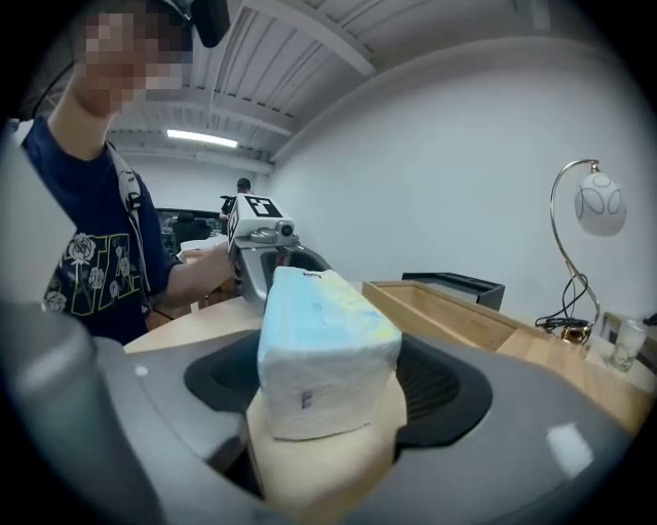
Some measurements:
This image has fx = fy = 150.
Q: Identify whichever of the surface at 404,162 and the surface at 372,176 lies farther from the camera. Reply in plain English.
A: I think the surface at 372,176.
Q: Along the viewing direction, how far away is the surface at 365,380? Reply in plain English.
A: Approximately 0.06 m.
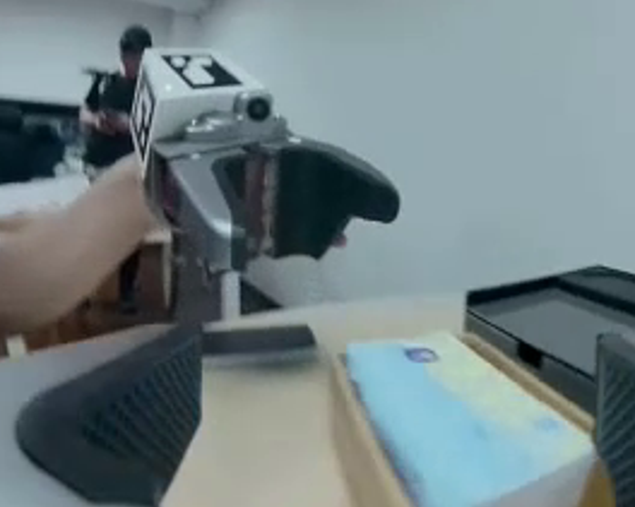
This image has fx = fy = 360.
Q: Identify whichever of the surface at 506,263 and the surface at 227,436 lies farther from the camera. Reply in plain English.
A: I think the surface at 506,263.
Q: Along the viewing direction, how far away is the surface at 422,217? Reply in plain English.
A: Approximately 1.35 m.
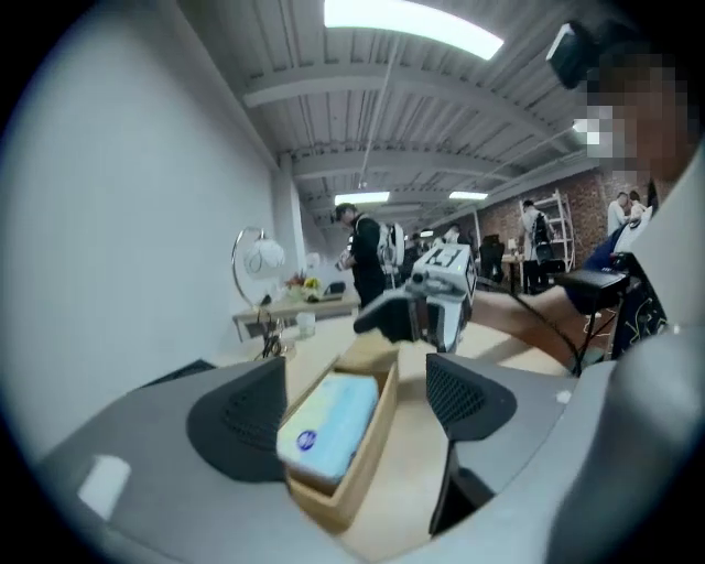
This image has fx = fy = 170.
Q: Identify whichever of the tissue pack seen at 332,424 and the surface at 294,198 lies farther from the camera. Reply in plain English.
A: I think the surface at 294,198.
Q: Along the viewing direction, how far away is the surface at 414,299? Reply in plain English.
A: Approximately 0.23 m.
